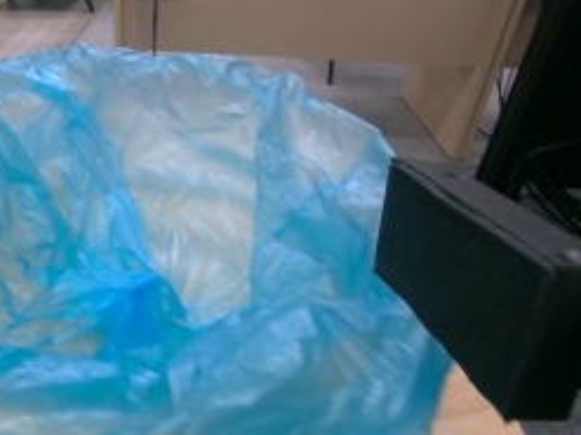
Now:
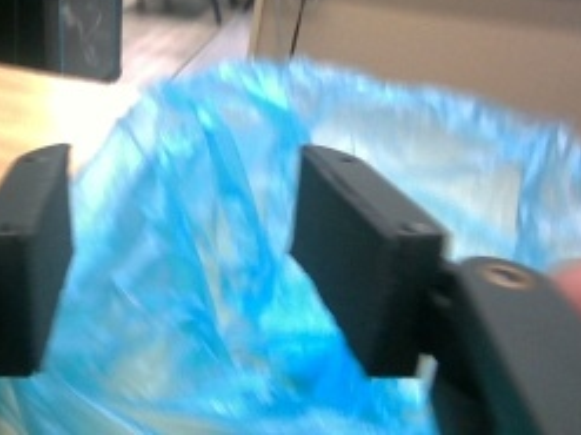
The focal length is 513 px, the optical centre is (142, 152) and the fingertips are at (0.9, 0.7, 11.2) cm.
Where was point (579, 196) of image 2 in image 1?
[307, 122]
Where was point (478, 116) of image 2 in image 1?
[231, 70]
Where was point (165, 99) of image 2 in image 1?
out of view
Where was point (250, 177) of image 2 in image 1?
[36, 158]
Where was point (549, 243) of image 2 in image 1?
[280, 167]
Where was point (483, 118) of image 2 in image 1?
[236, 72]
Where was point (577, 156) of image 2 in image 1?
[302, 92]
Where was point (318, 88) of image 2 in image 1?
[92, 65]
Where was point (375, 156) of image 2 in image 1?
[159, 118]
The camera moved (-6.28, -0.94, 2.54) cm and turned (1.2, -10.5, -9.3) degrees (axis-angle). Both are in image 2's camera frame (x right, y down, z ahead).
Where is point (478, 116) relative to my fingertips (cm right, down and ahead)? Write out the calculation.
In image 1: (231, 70)
Lens distortion: small
With the camera's turn undone = (231, 70) rotated by (-1.2, 10.5, 9.3) degrees = (344, 101)
Shift in x = 344 - 478 = -134 px
Pixels from centre = 344 - 142 = 202 px
Depth = (focal length × move right - pixels from centre × move ahead) / shift = (513 × (-6.28) - 202 × 2.54) / (-134) = (-3221.64 - 513.08) / (-134) = -3734.72 / (-134) = 27.9 cm
Right of the camera ≈ 18.5 cm
Down from the camera ≈ -2.0 cm
From the fingertips = (right, down, depth) - fingertips = (18.5, -2.0, 27.9) - (0.9, 0.7, 11.2) = (17.6, -2.7, 16.7) cm
Between the fingers? no
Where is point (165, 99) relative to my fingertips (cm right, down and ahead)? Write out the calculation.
In image 1: out of view, so can't triangulate
Depth ≈ 26.9 cm
Right of the camera = (x - centre x) × depth / focal length = (165 - 142) × 26.9 / 513 = 1.2 cm
Down from the camera = (y - centre y) × depth / focal length = (99 - 152) × 26.9 / 513 = -2.8 cm
From the fingertips = (right, down, depth) - fingertips = (1.2, -2.8, 26.9) - (0.9, 0.7, 11.2) = (0.3, -3.5, 15.7) cm
Between the fingers? no
